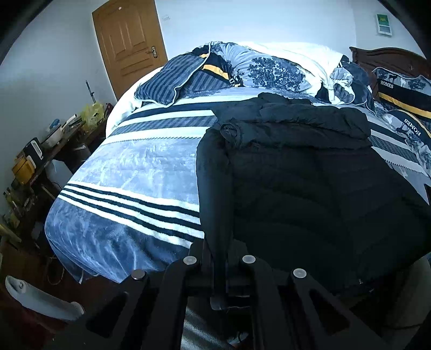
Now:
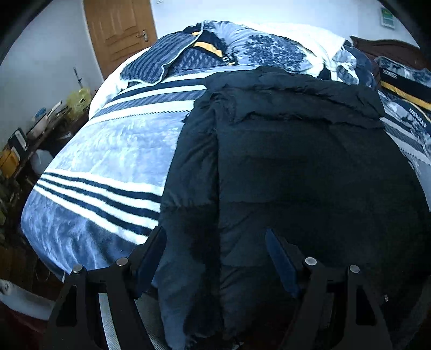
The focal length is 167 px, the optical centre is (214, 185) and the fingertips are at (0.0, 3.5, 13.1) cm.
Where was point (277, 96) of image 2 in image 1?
[273, 128]
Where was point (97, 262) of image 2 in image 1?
[137, 256]
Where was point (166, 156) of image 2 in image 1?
[188, 178]
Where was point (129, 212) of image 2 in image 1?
[162, 220]
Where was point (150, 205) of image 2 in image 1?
[179, 215]
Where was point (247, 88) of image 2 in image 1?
[249, 121]
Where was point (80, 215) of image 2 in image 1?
[117, 222]
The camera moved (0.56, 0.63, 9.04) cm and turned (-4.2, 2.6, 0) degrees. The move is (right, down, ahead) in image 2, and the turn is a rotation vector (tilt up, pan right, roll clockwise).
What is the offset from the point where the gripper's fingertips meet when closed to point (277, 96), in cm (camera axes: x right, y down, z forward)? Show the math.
Match in image 1: (273, 128)
Lens distortion: too large to triangulate
Estimated depth ≈ 25.0 cm
Right of the camera ≈ 11.1 cm
Down from the camera ≈ -15.9 cm
Offset = (right, down, depth) − fingertips = (11.1, -15.9, 25.0) − (0.0, 3.5, 13.1) = (11.1, -19.4, 11.9) cm
If I closed now, would that point be between the fingertips? no
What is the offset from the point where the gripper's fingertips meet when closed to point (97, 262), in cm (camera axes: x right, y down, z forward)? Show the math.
Match in image 1: (137, 256)
Lens distortion: too large to triangulate
Estimated depth ≈ 15.5 cm
Right of the camera ≈ -14.9 cm
Down from the camera ≈ 9.8 cm
Offset = (right, down, depth) − fingertips = (-14.9, 9.8, 15.5) − (0.0, 3.5, 13.1) = (-14.9, 6.3, 2.4) cm
If I closed now, would that point be between the fingertips? no
